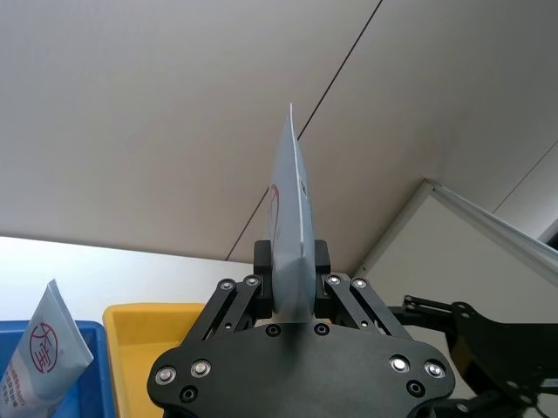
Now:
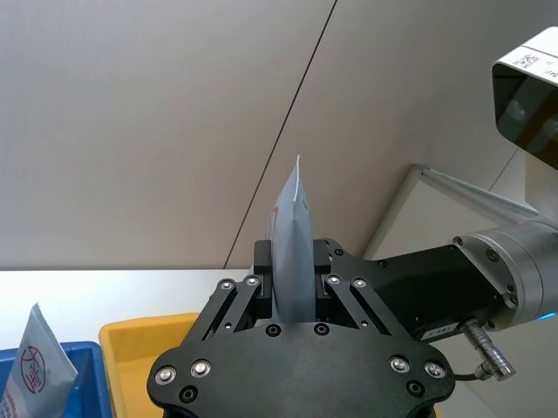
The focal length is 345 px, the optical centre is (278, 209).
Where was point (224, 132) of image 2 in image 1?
[248, 124]
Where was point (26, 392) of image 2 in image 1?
[33, 370]
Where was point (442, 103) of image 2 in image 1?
[462, 121]
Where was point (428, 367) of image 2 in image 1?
on the gripper
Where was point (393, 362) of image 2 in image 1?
on the gripper
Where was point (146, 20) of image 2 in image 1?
out of view
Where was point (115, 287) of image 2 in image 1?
[119, 268]
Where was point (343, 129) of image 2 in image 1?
[363, 135]
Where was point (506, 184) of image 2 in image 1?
[509, 208]
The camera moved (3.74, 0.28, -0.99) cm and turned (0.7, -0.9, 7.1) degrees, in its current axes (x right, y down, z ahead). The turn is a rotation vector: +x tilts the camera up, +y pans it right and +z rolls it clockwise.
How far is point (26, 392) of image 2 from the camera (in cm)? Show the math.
In image 1: (33, 370)
Lens distortion: small
With the camera's turn undone = (33, 370) rotated by (-0.7, 0.9, -7.1) degrees = (61, 402)
Disparity in x = 61 - 26 = 35 px
Pixels from centre = 61 - 278 = -217 px
Depth = (focal length * move right - pixels from centre * move ahead) / disparity = (345 * 3.74 - (-217) * (-0.99)) / 35 = (1290.3 - 214.83) / 35 = 1075.47 / 35 = 30.7 cm
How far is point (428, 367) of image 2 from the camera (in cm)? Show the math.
In image 1: it moves with the camera, so can't triangulate
Depth ~ 10.4 cm
